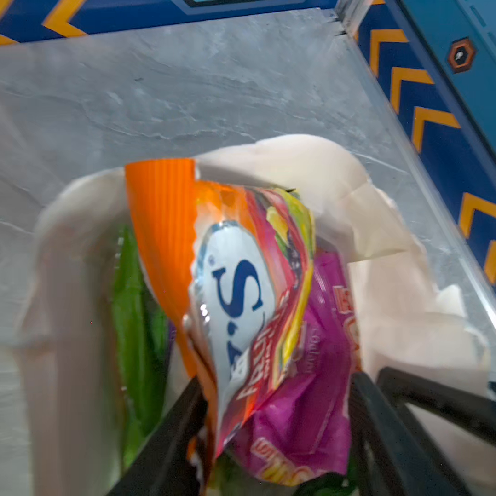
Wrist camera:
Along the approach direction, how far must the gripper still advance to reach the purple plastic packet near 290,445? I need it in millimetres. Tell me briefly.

Approx. 44 millimeters.

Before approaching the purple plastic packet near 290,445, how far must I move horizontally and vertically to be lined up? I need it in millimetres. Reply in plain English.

7 millimeters right and 106 millimeters down to line up with the purple plastic packet near 290,445.

